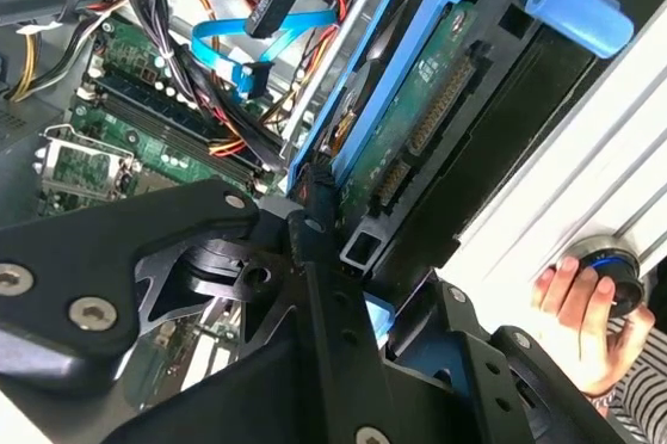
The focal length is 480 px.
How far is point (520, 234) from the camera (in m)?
0.45
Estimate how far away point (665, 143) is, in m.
0.40
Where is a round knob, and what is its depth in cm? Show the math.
Location: (603, 253)
Endpoints: (587, 239), (638, 305)
Apparent span = √((638 - 587)² + (305 - 239)²) = 83 px
Real span ≈ 7.2 cm
Depth = focal length · real span / apparent span = 480 · 7.2 / 83 = 41.6 cm
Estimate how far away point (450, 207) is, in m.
0.12
